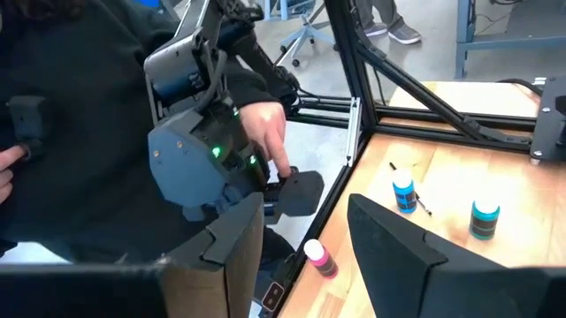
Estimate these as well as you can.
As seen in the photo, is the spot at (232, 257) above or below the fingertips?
The spot at (232, 257) appears below the fingertips in the photo.
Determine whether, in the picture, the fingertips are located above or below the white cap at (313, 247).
The fingertips appear above the white cap at (313, 247) in the picture.
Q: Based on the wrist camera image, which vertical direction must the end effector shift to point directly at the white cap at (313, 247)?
Down, toward the white cap at (313, 247).
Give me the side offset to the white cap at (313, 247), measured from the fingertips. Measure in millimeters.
Just about 39 millimeters to the right.
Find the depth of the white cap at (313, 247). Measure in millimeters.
Close to 450 millimeters.
